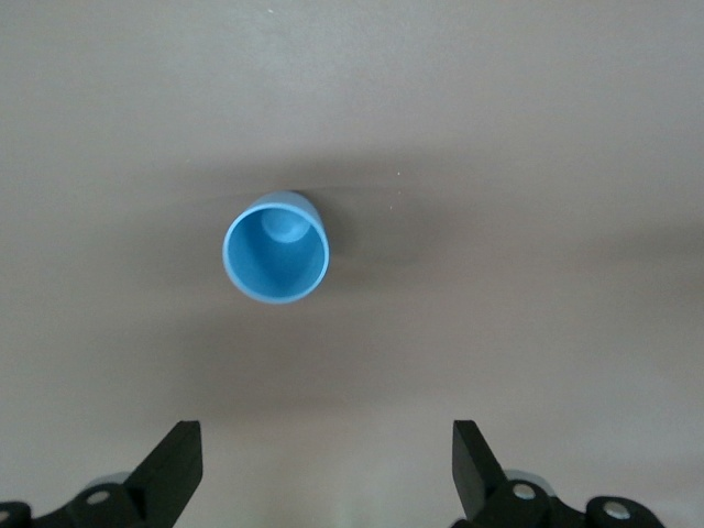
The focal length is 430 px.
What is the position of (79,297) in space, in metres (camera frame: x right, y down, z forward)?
(-0.277, 0.029, 0.425)

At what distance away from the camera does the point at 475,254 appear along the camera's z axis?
0.44 m

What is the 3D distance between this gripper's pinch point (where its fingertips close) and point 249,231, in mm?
264

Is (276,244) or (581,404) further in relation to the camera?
(581,404)

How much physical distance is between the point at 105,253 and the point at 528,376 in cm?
48.4

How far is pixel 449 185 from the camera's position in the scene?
0.41 meters

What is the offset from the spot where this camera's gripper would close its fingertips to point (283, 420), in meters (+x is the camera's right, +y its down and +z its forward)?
(-0.076, 0.119, 0.343)

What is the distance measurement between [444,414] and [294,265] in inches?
10.96

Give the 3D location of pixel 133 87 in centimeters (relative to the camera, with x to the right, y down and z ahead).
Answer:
(-18.6, -15.2, 35.5)

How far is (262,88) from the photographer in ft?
1.20

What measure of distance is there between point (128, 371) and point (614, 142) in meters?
0.55

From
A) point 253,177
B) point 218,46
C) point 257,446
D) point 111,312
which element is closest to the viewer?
point 218,46

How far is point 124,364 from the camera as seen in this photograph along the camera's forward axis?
459mm

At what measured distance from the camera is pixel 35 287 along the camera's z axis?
0.42m

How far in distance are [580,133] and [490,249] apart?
13.7cm

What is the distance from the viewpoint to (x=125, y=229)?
402mm

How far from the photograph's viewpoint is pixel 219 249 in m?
0.42

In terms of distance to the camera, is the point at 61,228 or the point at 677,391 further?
the point at 677,391

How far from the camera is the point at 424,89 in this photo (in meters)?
0.38

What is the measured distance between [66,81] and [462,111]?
0.34m

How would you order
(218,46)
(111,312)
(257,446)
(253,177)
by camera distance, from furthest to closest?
(257,446) > (111,312) > (253,177) > (218,46)

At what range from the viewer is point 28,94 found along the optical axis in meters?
0.35

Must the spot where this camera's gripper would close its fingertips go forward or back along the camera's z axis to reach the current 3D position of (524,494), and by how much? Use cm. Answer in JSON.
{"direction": "back", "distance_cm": 6.3}

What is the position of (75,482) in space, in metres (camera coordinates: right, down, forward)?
(-0.343, 0.262, 0.518)

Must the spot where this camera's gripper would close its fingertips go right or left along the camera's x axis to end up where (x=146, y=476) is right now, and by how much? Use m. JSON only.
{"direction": "left", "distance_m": 0.046}

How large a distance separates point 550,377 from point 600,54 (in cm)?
35.3

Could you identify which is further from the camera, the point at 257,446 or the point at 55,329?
the point at 257,446
